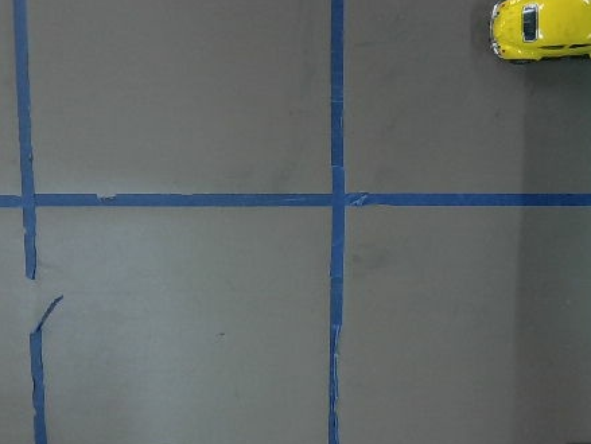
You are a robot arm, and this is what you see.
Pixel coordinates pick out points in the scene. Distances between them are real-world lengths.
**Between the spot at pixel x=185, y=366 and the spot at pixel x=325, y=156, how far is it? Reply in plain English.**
Somewhere around 8.1 inches.

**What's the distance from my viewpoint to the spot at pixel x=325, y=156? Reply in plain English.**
Close to 19.3 inches.

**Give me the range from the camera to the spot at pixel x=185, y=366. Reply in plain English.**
20.3 inches, roughly.

